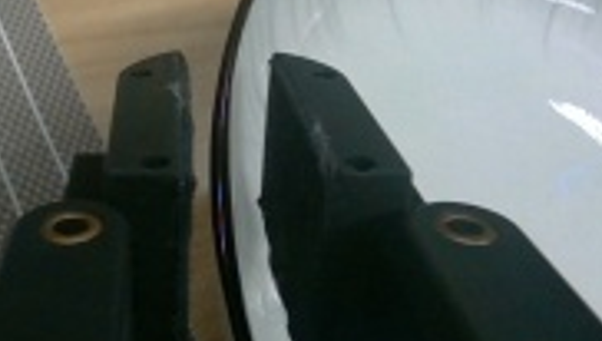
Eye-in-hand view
Depth to pixel x=474, y=289, please.
6.8 cm.
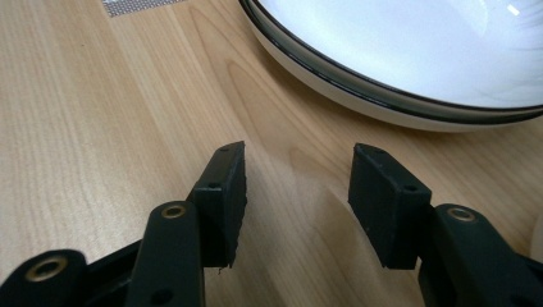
Depth to pixel x=333, y=102, please.
14.0 cm.
